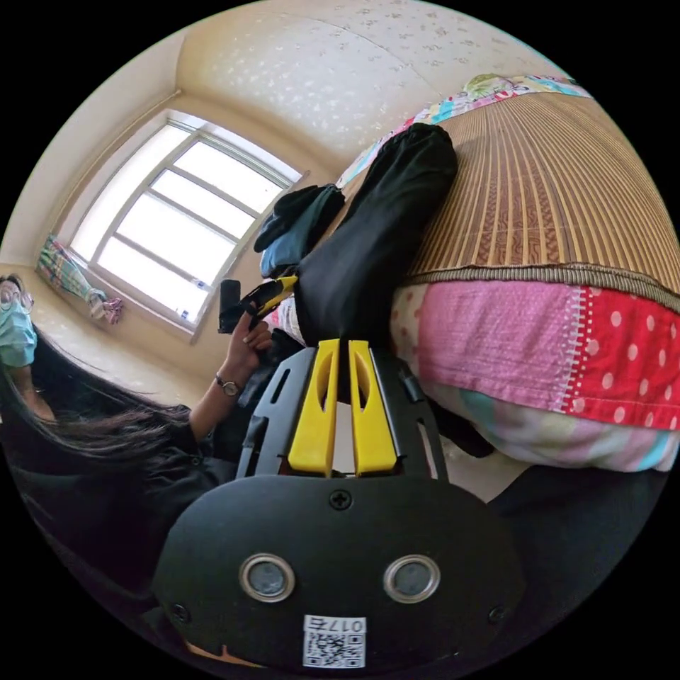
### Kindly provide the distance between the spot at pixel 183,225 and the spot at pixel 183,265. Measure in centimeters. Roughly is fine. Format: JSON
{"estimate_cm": 40}

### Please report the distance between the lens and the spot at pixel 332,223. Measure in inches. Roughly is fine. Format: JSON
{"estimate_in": 22}

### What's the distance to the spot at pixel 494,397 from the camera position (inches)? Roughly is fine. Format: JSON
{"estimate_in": 4}

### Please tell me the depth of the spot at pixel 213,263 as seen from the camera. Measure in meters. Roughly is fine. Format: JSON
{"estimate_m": 1.46}

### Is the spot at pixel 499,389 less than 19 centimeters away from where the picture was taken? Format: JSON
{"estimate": true}

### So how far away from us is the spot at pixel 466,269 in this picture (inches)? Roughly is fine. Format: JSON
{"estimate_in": 5}

